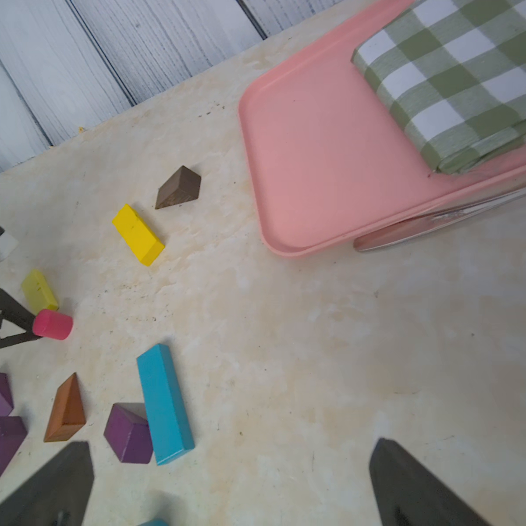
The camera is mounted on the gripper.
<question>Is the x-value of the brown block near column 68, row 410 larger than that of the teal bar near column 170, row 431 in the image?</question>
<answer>no</answer>
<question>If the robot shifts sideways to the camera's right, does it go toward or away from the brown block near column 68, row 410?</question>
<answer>away from</answer>
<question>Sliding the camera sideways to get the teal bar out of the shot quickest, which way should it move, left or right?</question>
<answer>right</answer>
